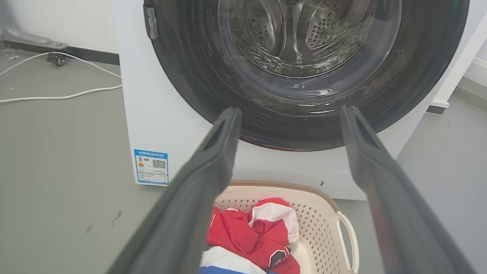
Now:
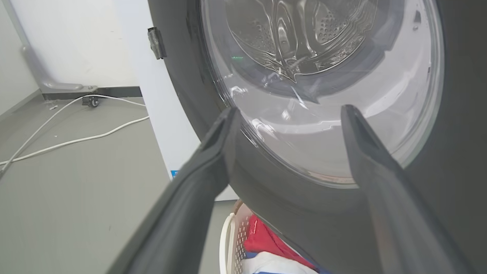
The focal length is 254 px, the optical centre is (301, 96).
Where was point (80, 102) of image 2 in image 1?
[45, 57]
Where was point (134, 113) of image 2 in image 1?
[103, 80]
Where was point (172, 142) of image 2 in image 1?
[143, 121]
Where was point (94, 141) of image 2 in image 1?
[53, 102]
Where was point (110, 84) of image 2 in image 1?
[82, 44]
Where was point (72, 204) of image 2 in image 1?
[19, 166]
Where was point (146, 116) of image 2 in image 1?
[116, 86]
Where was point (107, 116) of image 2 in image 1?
[72, 77]
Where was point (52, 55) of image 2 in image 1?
[24, 2]
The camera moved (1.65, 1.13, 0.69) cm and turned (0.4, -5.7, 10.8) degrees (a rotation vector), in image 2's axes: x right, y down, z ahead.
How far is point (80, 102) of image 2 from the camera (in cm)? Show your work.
In image 1: (45, 57)
Lens distortion: too large to triangulate
Estimated depth ≈ 103.6 cm
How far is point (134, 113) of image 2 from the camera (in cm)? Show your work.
In image 1: (103, 80)
Lens distortion: small
Without the rotation = (103, 80) rotated by (-0.4, 5.7, -10.8) degrees = (141, 115)
Shift in x = 141 - 134 = 7 px, too small to triangulate
Estimated depth ≈ 99.7 cm
